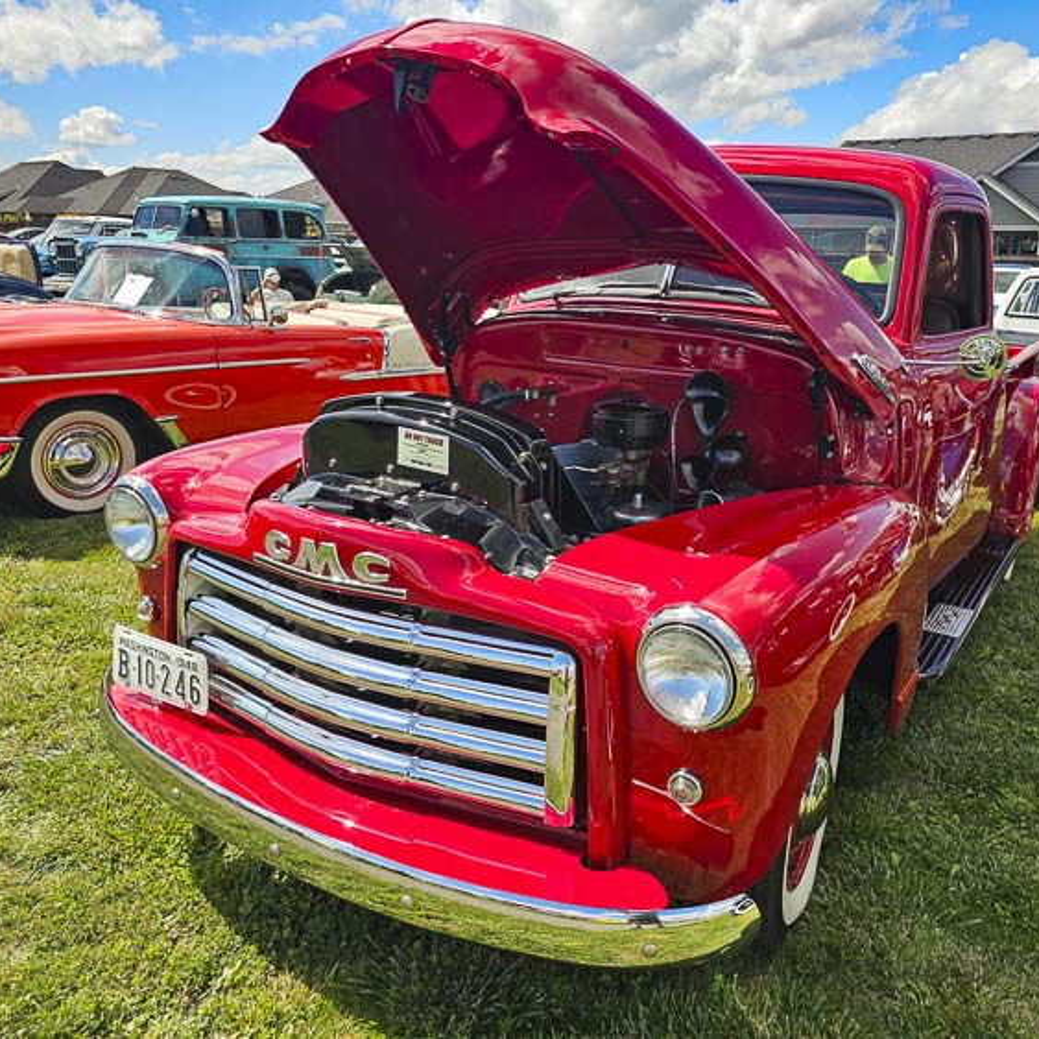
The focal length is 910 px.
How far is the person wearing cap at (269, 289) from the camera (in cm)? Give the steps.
Edges: (251, 314), (291, 293)
True span ≈ 29.4 cm
Apparent span = √((291 - 251)² + (314 - 293)²) = 45 px
Distance = focal length × true span / apparent span = 910 × 29.4 / 45 = 594.5 cm
